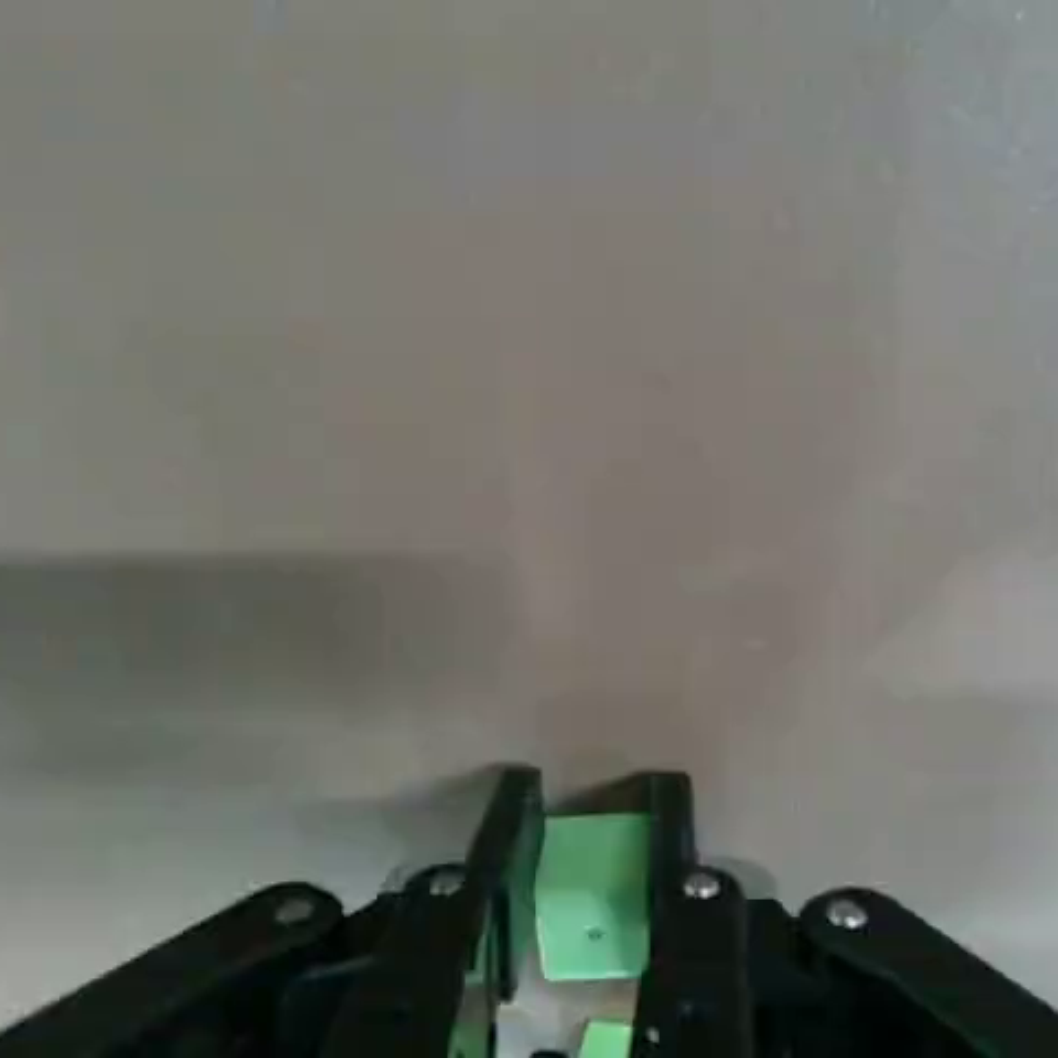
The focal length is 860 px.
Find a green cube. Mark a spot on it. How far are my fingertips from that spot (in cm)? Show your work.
Where the fingertips would meet: pixel (600, 818), depth ≈ 15.6 cm
Green cube: pixel (594, 915), depth ≈ 14.0 cm
Forward = object depth − fingertip depth = 14.0 − 15.6 = -1.6 cm
Right of the fingertips ≈ 0.0 cm
Down from the fingertips ≈ 1.1 cm
Distance = √(forward² + right² + down²) = √((-1.6)² + 0.0² + 1.1²) = 1.9 cm
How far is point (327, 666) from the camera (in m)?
0.146
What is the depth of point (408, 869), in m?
0.159
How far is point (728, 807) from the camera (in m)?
0.148
